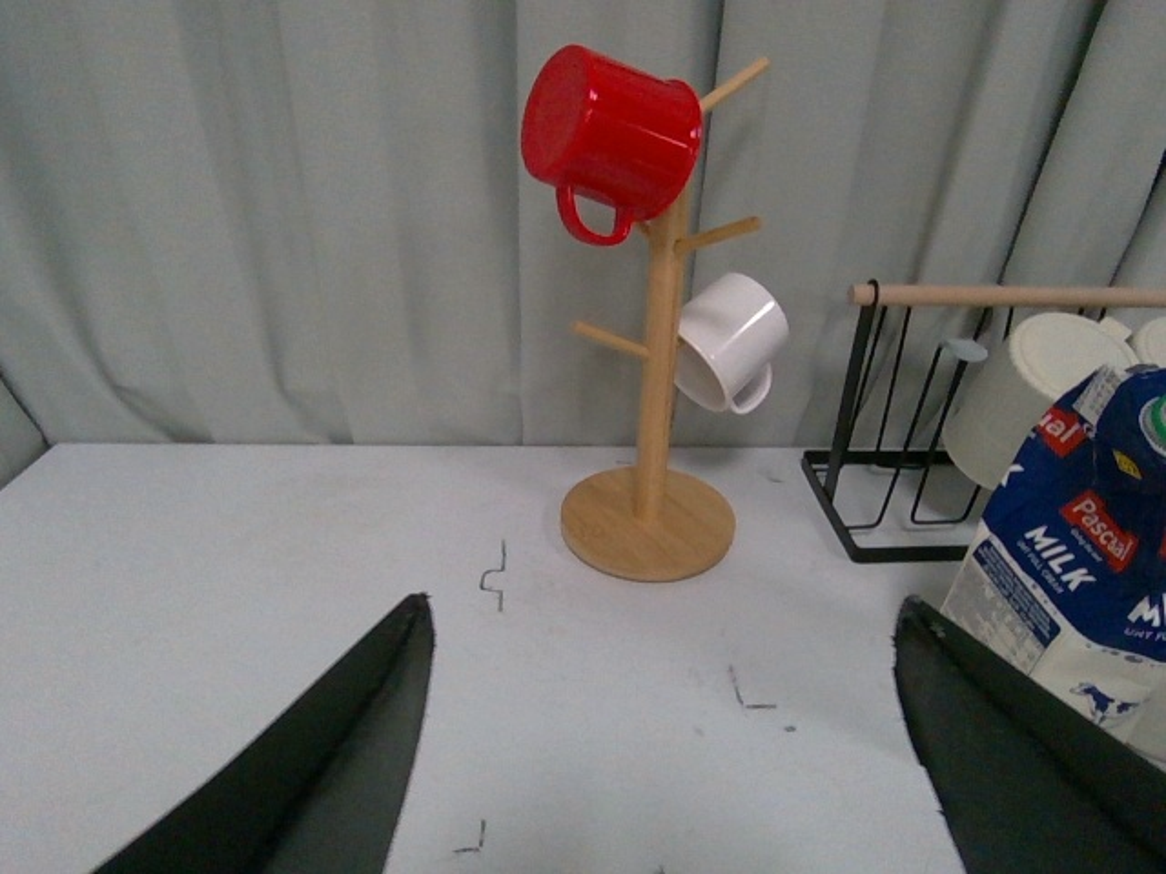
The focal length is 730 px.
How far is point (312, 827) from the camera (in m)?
0.07
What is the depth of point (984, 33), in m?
0.45
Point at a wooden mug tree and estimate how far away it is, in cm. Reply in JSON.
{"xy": [645, 523], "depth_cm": 52.2}
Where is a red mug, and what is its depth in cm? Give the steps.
Location: (609, 128)
Opposite edges: (574, 236), (633, 67)
Apparent size = sqrt((633 - 574)^2 + (236 - 67)^2) = 179 px
Actual size ≈ 8.5 cm
Depth = focal length * actual size / apparent size = 730 * 8.5 / 179 = 34.7 cm
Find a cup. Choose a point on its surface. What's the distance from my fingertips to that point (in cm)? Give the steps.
Where the fingertips would meet: at (646, 601), depth ≈ 10.2 cm
Cup: at (735, 328), depth ≈ 46.3 cm
Forward = object depth - fingertip depth = 46.3 - 10.2 = 36.1 cm
Right of the fingertips ≈ 8.8 cm
Down from the fingertips ≈ -9.8 cm
Distance = sqrt(forward^2 + right^2 + down^2) = sqrt(36.1^2 + 8.8^2 + (-9.8)^2) = 38.4 cm
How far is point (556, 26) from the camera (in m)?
0.43
